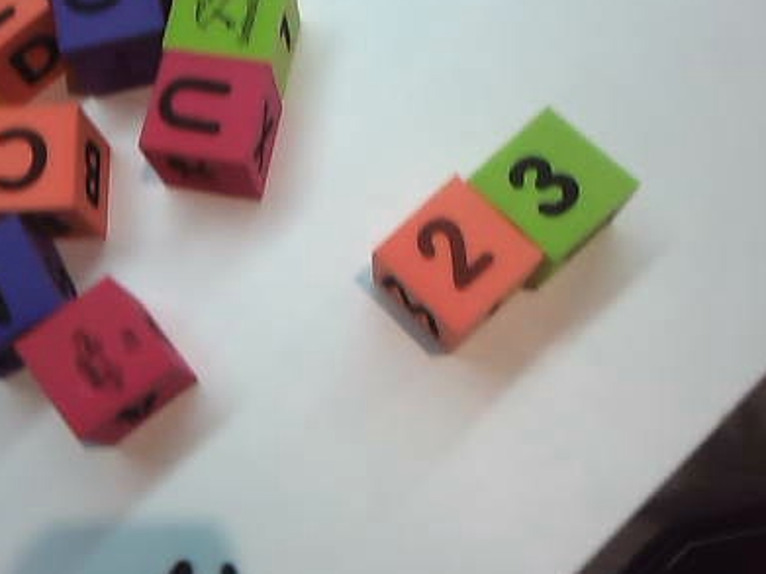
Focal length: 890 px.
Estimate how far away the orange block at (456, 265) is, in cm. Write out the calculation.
Physical size ≈ 4.9 cm
Edge pixels: (410, 219), (496, 305)
Size in the image = sqrt((496 - 410)^2 + (305 - 219)^2) = 122 px
Distance = focal length * physical size / size in the image = 890 * 4.9 / 122 = 35.7 cm
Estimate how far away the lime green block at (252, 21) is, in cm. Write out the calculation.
Physical size ≈ 6.0 cm
Edge pixels: (173, 1), (296, 33)
Size in the image = sqrt((296 - 173)^2 + (33 - 1)^2) = 127 px
Distance = focal length * physical size / size in the image = 890 * 6.0 / 127 = 42.0 cm
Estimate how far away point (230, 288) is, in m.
0.422
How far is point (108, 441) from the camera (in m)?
0.398
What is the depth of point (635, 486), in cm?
37.9
